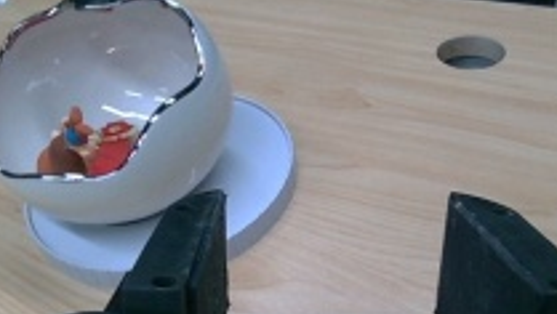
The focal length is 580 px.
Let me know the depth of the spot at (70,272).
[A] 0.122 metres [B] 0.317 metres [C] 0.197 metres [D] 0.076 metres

B

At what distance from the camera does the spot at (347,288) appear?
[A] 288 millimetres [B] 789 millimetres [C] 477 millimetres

A

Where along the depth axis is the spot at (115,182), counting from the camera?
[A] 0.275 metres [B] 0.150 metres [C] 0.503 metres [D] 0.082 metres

A

